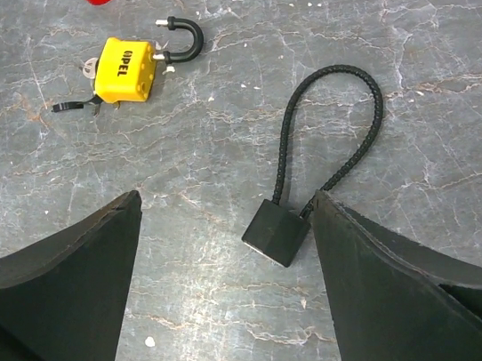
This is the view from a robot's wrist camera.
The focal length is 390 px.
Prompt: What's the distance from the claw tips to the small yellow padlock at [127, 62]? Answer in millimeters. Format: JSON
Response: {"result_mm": 181}

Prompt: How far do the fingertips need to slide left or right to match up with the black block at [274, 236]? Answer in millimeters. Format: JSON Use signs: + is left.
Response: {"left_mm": -29}

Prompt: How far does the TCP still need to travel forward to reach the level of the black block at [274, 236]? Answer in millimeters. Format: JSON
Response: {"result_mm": 29}

